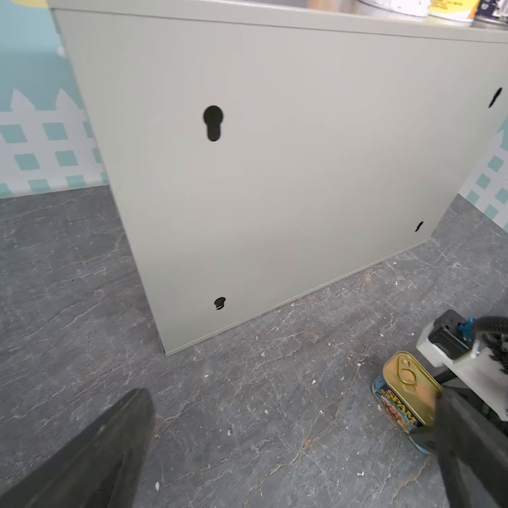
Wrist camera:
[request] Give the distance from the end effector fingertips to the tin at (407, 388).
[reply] 30.6 cm.
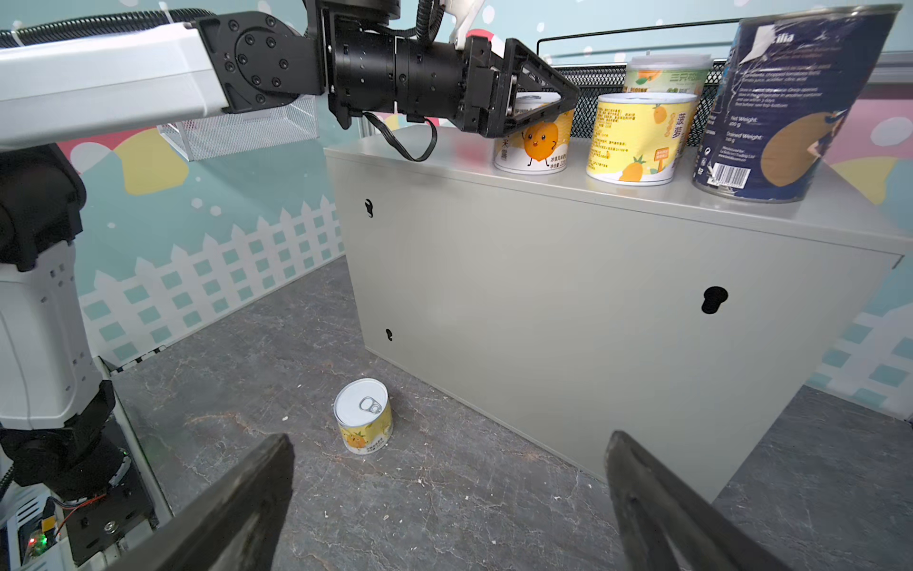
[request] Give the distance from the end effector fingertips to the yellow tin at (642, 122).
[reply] 27.8 cm.
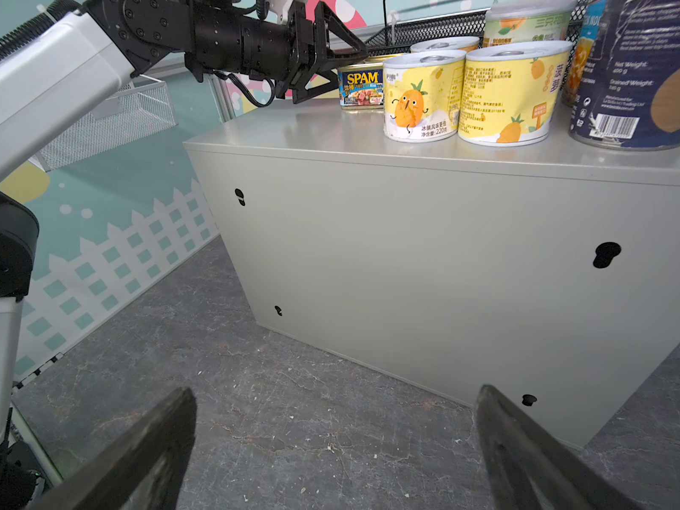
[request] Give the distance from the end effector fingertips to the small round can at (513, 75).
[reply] 24.6 cm.
